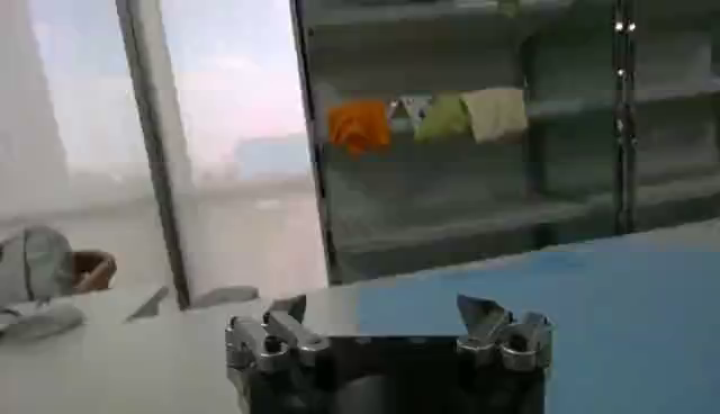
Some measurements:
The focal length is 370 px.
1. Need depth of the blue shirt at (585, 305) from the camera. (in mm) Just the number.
462
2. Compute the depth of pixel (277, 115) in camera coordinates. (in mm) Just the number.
1642
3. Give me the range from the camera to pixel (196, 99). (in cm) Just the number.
161.2
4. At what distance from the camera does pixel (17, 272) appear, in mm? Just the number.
1237
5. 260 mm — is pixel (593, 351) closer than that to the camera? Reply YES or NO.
NO
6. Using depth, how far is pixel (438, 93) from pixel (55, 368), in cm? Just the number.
145.0
